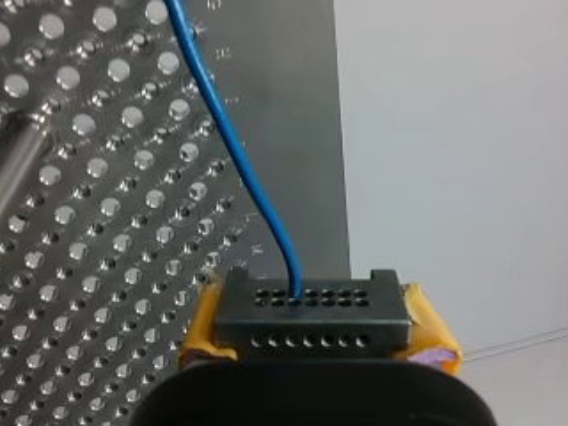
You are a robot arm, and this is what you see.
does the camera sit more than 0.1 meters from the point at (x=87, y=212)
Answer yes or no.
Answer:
yes
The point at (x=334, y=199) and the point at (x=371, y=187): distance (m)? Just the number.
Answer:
0.670
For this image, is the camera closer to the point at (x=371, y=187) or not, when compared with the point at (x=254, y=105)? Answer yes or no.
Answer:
no
